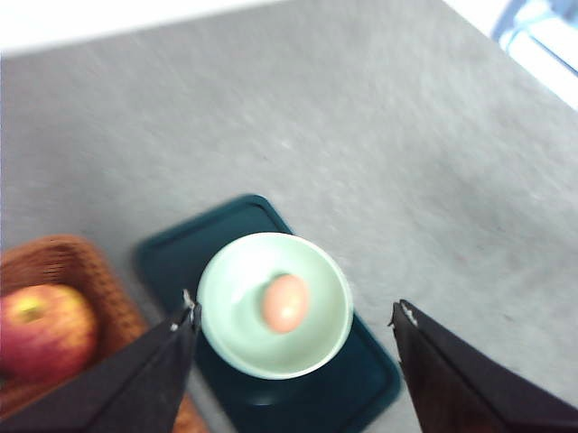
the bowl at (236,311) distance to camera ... 41.0 cm
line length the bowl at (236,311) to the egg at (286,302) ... 5.2 cm
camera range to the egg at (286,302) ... 40.3 cm
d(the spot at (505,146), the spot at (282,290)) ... 47.0 cm
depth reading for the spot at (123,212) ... 44.8 cm
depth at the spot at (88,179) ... 46.0 cm
